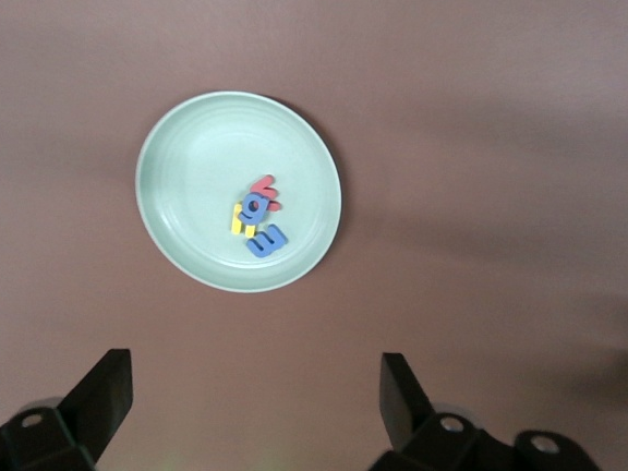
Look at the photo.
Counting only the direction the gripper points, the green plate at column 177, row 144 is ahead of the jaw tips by 10.1 inches.
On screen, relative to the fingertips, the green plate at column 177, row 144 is higher.
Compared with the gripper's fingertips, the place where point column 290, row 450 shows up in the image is lower.
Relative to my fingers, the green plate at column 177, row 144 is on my left.
